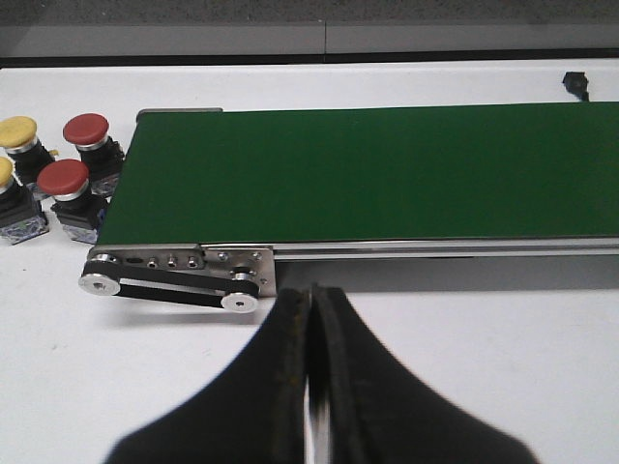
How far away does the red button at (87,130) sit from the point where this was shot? The camera is separated from the red button at (87,130) by 41.6 cm.
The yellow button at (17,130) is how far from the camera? The z-distance from the camera to the yellow button at (17,130) is 41.7 cm.
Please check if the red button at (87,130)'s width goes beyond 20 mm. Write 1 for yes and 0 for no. 1
